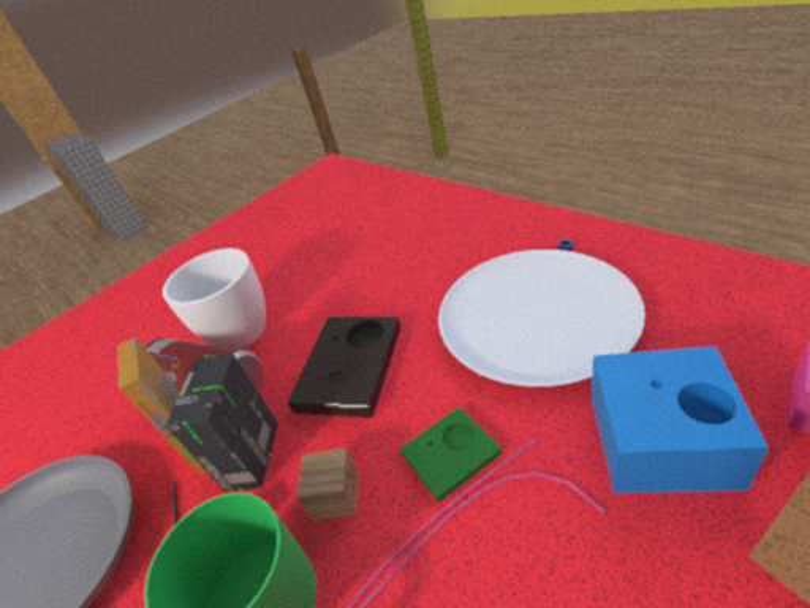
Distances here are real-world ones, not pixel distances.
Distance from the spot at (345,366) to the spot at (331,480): 13.7 cm
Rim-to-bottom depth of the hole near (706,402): 2.8 cm
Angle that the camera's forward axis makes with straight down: 50 degrees
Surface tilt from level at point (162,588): 89 degrees
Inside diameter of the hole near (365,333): 4.2 cm
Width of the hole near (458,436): 2.8 cm
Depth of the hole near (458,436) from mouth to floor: 0.5 cm
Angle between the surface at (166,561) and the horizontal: 89 degrees
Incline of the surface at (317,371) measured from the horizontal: 0 degrees
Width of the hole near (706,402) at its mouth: 3.5 cm
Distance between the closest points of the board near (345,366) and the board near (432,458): 5.0 cm
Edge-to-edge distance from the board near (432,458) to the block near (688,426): 7.8 cm
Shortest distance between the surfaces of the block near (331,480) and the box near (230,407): 5.0 cm
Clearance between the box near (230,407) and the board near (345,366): 1.6 cm
